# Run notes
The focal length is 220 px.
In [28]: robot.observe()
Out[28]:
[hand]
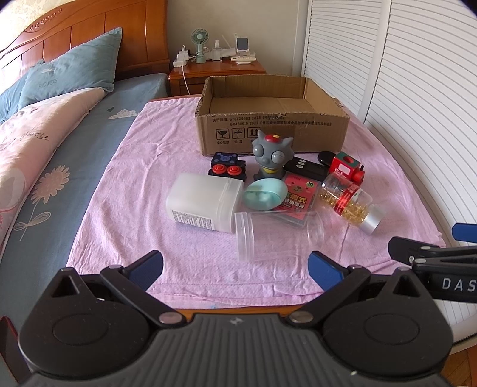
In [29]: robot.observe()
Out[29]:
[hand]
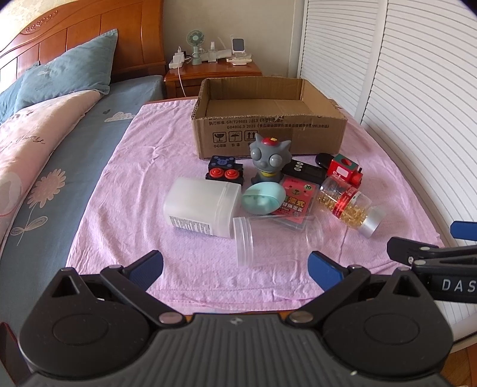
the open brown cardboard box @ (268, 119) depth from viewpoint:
311 millimeters
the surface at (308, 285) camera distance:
213 millimeters
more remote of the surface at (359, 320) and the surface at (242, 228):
The surface at (242, 228)
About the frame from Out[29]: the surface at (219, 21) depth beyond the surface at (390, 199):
704 millimeters
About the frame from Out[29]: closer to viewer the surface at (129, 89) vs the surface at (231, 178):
The surface at (231, 178)
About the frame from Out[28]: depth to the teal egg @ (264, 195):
264 millimeters
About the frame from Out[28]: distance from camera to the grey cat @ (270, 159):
282 millimeters
